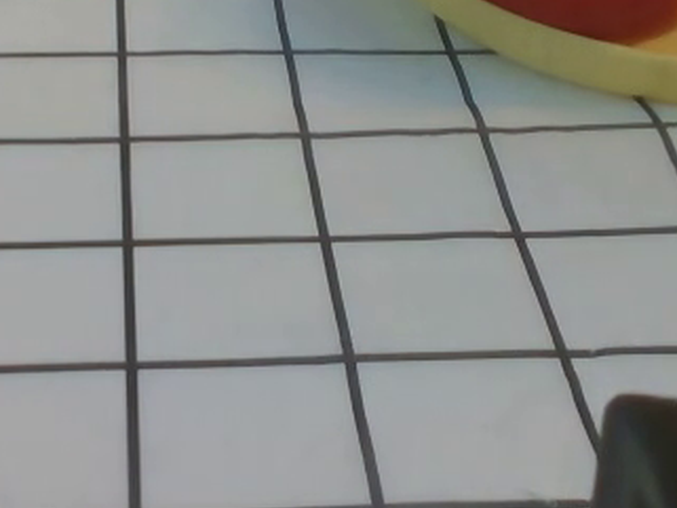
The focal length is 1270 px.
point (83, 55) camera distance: 35.6 cm.
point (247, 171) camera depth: 32.3 cm.
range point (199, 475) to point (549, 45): 16.2 cm.
